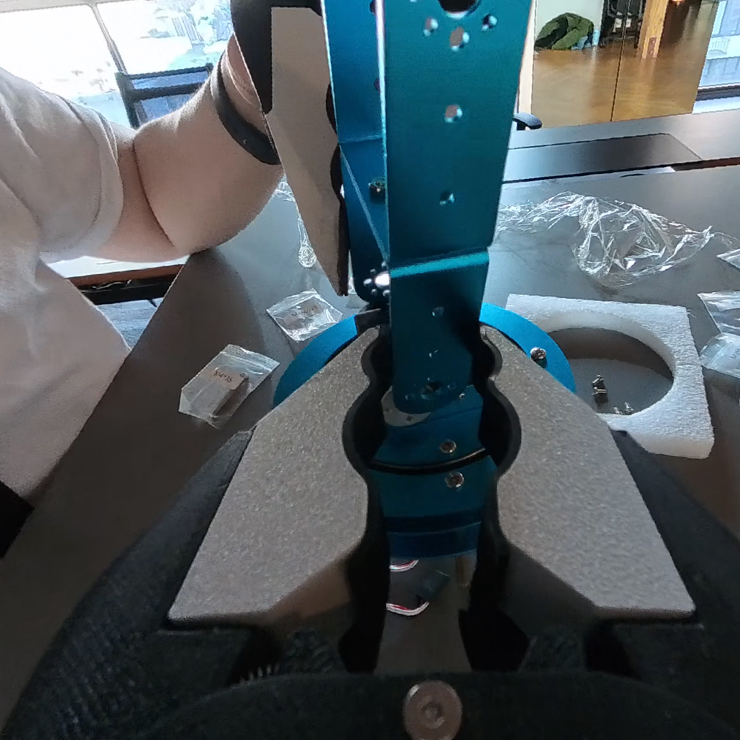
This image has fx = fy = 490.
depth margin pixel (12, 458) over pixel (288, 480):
8.3 in
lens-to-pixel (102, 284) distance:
65.3 in
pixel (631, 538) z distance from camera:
2.7 in
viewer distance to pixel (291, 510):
3.2 in
